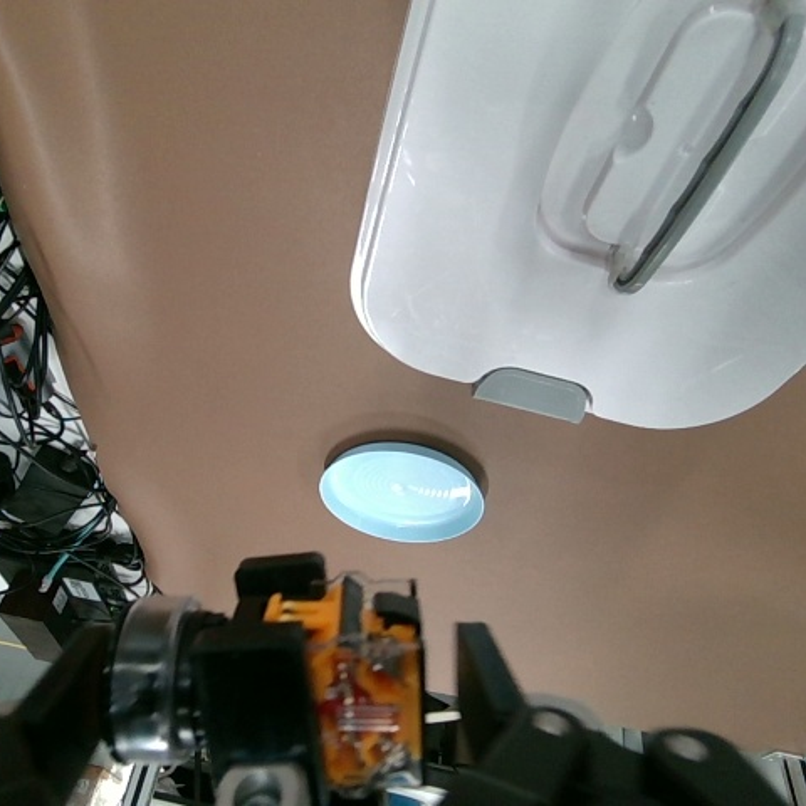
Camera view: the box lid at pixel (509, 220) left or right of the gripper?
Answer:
right
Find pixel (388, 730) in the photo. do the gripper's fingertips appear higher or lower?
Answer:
higher
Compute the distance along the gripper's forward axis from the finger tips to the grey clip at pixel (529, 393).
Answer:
21.4cm
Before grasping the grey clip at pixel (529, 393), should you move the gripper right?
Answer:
yes
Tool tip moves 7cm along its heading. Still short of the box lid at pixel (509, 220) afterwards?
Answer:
yes
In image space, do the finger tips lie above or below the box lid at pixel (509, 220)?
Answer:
below
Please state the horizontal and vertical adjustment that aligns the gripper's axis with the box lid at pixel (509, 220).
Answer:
right 9.5cm / up 12.8cm
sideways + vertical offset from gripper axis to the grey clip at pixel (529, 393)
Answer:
right 12.9cm / up 4.2cm
